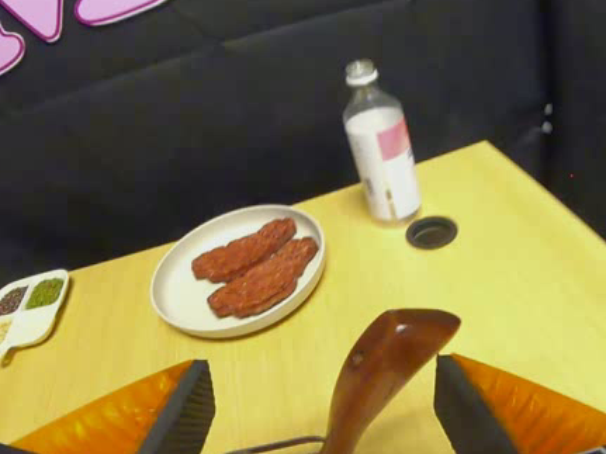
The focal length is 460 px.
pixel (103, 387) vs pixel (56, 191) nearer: Pixel (103, 387)
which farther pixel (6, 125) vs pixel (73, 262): Pixel (73, 262)
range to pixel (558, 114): 0.705 meters
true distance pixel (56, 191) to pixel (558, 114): 0.874 meters
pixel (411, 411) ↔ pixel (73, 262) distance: 0.627 meters
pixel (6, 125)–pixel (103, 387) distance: 0.448 meters
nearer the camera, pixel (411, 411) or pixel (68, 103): Pixel (411, 411)
